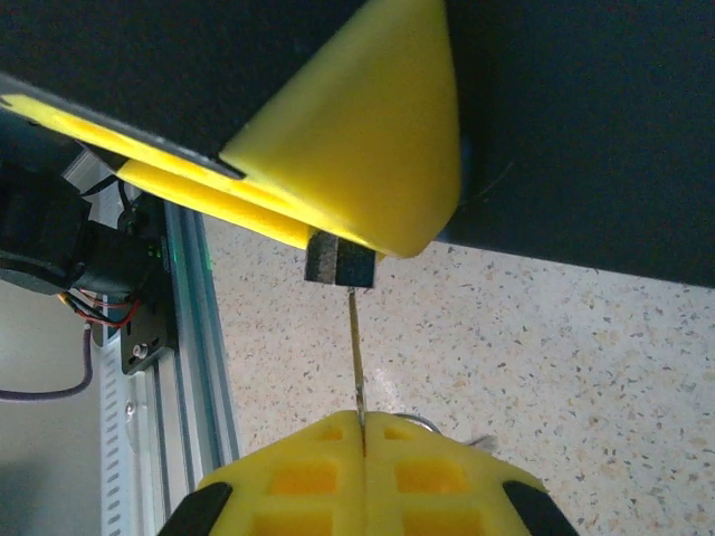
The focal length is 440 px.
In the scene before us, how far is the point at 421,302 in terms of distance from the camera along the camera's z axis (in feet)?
0.854

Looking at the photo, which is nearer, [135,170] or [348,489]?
[348,489]

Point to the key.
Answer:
[355, 347]

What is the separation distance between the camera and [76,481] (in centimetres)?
40.8

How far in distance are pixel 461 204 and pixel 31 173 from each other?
0.371 m

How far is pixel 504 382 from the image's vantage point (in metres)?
0.221

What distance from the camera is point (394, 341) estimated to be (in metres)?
0.263

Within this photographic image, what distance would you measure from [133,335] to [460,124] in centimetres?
41.3

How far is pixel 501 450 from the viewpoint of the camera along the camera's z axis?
0.695ft

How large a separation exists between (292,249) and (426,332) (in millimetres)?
133

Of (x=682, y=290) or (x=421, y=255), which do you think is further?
(x=421, y=255)

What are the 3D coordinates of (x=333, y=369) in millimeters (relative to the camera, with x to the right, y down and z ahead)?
(-17, 62, 282)

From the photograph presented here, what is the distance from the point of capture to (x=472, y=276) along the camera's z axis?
24.7 centimetres

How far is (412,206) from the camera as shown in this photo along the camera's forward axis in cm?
6.9

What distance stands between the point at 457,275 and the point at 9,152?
2.256ft

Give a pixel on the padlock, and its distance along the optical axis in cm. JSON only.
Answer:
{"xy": [337, 267], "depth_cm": 7.9}

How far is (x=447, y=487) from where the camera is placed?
0.072 meters

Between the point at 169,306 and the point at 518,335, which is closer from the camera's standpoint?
the point at 518,335

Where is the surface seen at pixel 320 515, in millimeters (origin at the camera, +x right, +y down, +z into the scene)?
(-5, 33, 58)
